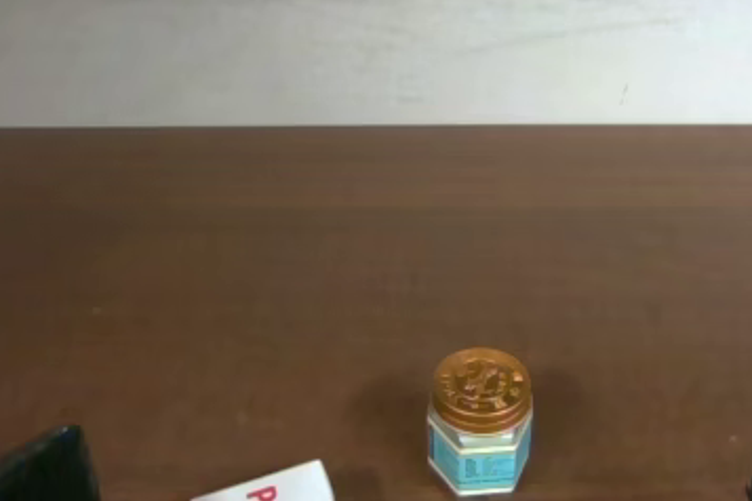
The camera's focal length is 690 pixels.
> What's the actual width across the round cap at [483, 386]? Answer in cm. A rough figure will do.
Around 4 centimeters, I'd say.
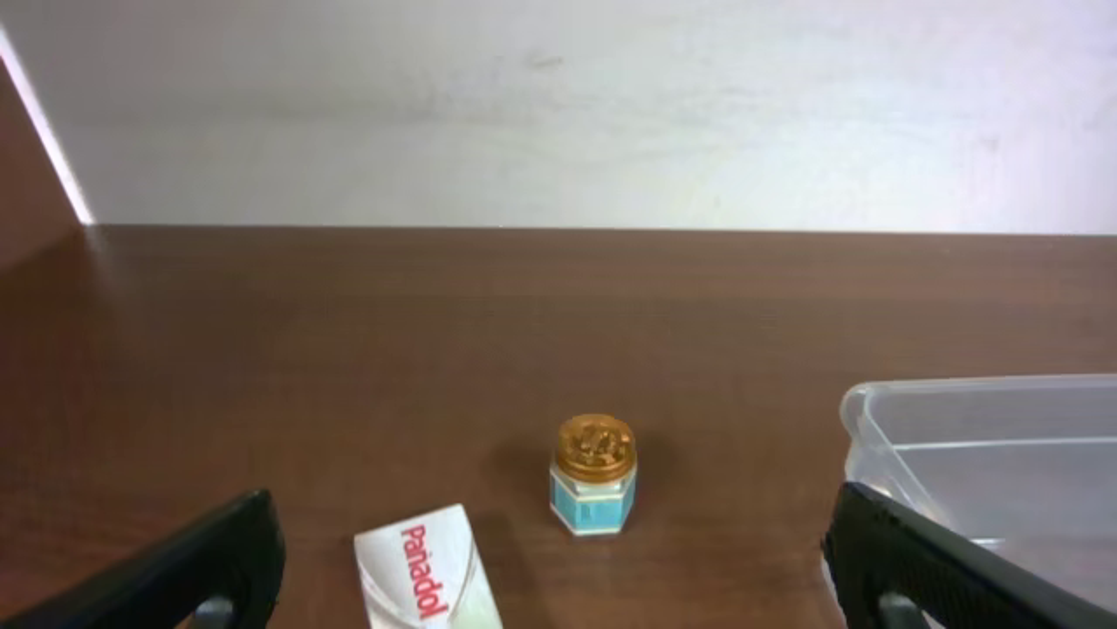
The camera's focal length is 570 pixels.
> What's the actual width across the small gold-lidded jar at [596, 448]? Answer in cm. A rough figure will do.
Around 4 centimeters, I'd say.
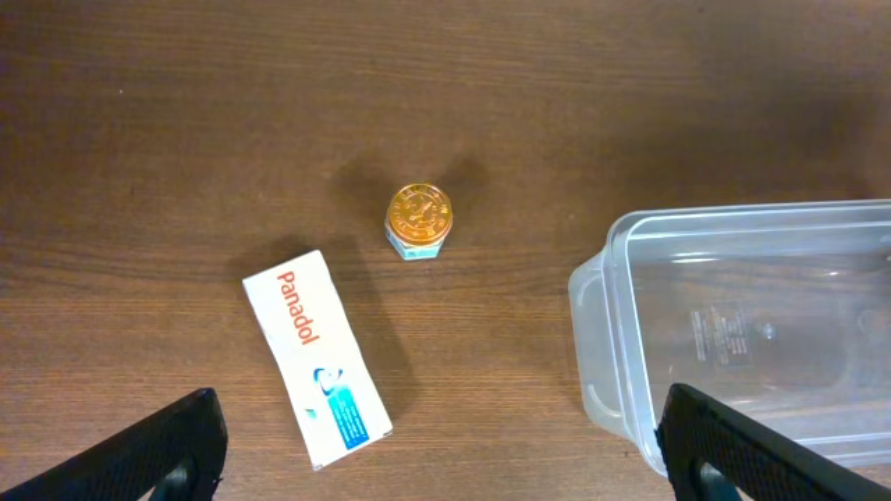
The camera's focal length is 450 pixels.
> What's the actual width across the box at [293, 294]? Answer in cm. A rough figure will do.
Around 5 centimeters, I'd say.
